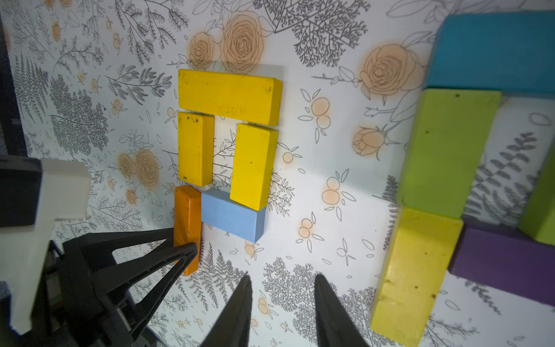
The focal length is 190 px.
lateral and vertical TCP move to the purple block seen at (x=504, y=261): right by 114 mm, up by 7 mm
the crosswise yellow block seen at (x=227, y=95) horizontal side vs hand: left
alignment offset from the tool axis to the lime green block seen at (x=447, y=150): right by 85 mm, up by 54 mm
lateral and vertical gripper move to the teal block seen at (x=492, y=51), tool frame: right by 94 mm, up by 95 mm
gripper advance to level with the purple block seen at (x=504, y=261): 9 mm
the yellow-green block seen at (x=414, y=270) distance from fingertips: 83 mm
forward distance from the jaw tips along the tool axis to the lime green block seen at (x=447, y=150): 33 mm
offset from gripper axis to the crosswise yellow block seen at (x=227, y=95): left by 41 mm, up by 72 mm
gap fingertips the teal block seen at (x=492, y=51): 139 mm
